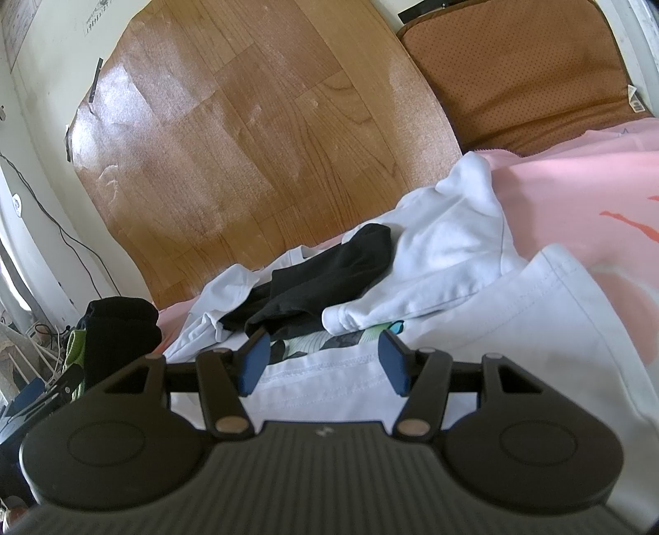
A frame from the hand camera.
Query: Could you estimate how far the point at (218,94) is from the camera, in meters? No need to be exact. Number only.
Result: 0.42
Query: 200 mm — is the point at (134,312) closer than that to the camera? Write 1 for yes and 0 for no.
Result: 0
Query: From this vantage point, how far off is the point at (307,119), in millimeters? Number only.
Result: 418
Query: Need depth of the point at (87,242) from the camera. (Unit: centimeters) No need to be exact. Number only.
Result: 71
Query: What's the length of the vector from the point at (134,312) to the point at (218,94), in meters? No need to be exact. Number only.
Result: 0.38
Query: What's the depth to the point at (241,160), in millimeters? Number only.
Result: 476
